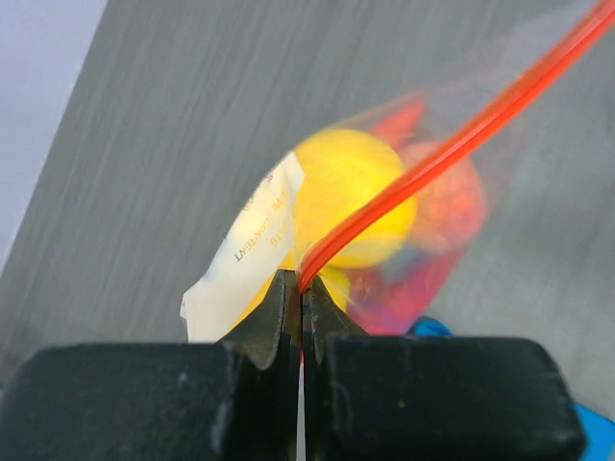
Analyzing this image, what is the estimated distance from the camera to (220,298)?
0.581 feet

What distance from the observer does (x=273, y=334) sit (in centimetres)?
8.4

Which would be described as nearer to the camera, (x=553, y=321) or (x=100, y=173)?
(x=553, y=321)

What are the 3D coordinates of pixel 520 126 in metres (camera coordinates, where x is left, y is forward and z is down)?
(-0.205, 0.361, -0.103)

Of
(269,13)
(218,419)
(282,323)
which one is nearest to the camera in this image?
(218,419)

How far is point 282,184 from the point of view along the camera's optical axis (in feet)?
0.611

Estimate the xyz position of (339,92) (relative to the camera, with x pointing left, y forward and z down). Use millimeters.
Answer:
(-32, 391, -146)

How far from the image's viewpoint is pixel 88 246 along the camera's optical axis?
17.09 inches

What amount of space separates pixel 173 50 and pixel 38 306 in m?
0.339

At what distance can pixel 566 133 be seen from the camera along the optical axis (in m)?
0.354

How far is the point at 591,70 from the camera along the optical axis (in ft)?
1.156

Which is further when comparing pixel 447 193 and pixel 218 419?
pixel 447 193

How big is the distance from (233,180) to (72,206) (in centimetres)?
20.0

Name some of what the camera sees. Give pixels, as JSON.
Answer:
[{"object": "orange-red zipper", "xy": [432, 163]}]

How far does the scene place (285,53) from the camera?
0.403 metres

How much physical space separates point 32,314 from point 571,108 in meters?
0.624

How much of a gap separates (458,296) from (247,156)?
10.21 inches

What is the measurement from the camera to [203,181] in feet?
1.356
